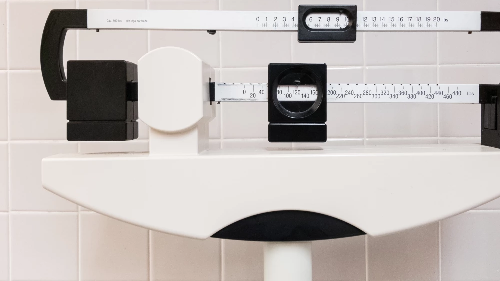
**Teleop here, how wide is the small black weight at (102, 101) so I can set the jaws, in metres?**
That'd be about 0.071 metres.

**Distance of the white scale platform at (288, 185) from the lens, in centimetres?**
42.5 centimetres, roughly.

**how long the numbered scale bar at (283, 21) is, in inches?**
About 17.0 inches, I think.

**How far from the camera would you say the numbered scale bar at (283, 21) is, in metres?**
It's about 0.462 metres away.

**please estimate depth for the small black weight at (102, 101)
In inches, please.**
Looks like 17.0 inches.

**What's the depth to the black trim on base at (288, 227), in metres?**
The depth is 0.431 metres.

